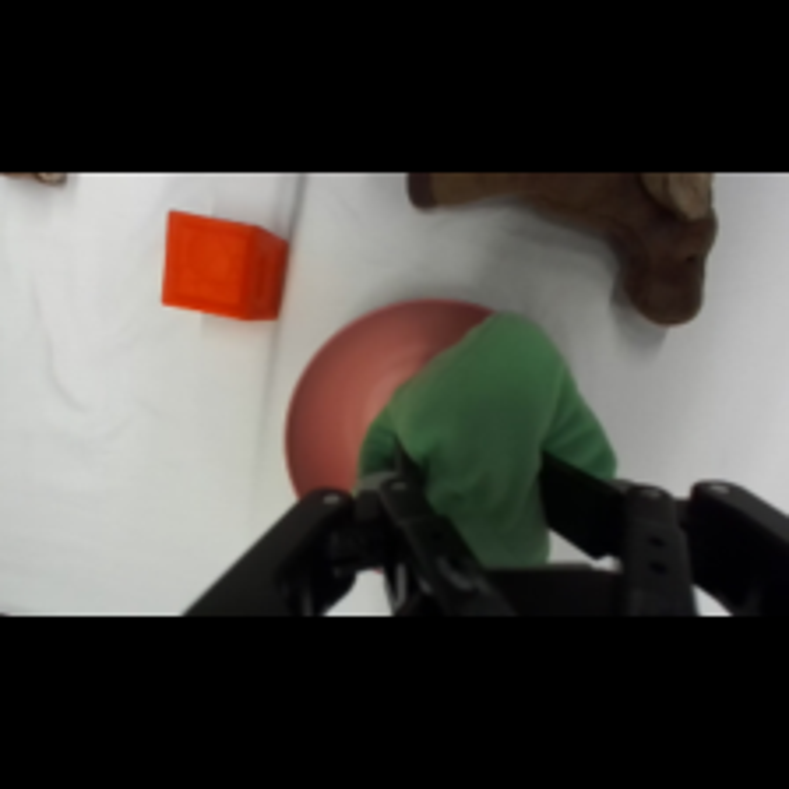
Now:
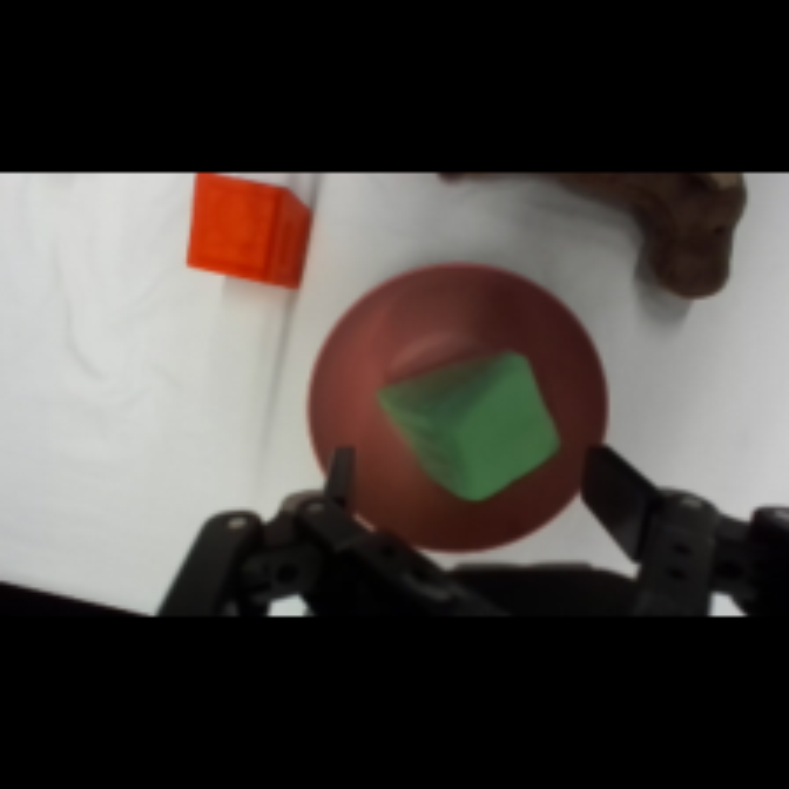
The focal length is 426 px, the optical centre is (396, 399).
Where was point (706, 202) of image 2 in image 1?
[676, 233]
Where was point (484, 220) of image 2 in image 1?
[460, 249]
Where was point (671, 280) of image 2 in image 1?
[645, 308]
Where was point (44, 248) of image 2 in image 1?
[19, 284]
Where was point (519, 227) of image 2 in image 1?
[495, 255]
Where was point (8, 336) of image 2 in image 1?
out of view
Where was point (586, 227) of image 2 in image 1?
[562, 254]
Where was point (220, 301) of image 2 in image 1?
[198, 333]
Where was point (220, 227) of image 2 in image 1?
[194, 265]
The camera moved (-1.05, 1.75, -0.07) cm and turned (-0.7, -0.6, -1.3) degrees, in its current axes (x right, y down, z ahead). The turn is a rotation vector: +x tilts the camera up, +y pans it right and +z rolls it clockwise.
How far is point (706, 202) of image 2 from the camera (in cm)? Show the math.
In image 1: (676, 233)
Lens distortion: small
Without the rotation = (676, 233) rotated by (0.7, 0.6, 1.3) degrees = (688, 232)
Parallax in y = 232 − 202 = 30 px
Pixels from centre = 232 − 399 = -167 px
Depth = (focal length × move down − pixels from centre × move ahead) ÷ parallax = (426 × 1.75 − (-167) × (-0.07)) ÷ 30 = (745.5 − 11.69) ÷ 30 = 733.81 ÷ 30 = 24.5 cm
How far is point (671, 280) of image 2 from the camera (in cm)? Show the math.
In image 1: (645, 308)
Lens distortion: small
Without the rotation = (645, 308) rotated by (0.7, 0.6, 1.3) degrees = (654, 308)
Parallax in y = 308 − 280 = 28 px
Pixels from centre = 308 − 399 = -91 px
Depth = (focal length × move down − pixels from centre × move ahead) ÷ parallax = (426 × 1.75 − (-91) × (-0.07)) ÷ 28 = (745.5 − 6.37) ÷ 28 = 739.13 ÷ 28 = 26.4 cm
